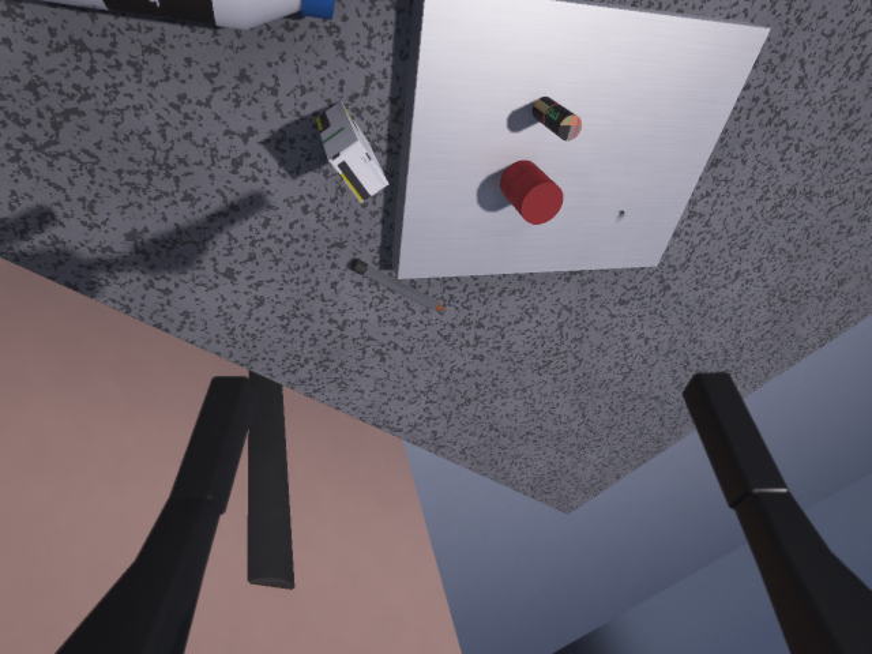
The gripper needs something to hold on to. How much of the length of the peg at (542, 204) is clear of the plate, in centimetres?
3.3 cm.
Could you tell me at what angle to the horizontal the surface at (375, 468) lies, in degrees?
90°.
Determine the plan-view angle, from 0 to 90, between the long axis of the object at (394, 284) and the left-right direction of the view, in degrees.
40°.
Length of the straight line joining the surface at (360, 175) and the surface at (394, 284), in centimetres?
12.0 cm.
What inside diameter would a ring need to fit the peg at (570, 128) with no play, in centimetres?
1.3 cm.
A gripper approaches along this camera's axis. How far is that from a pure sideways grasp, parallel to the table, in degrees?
47°.
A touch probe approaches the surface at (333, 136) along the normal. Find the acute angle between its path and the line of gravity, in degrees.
90°.
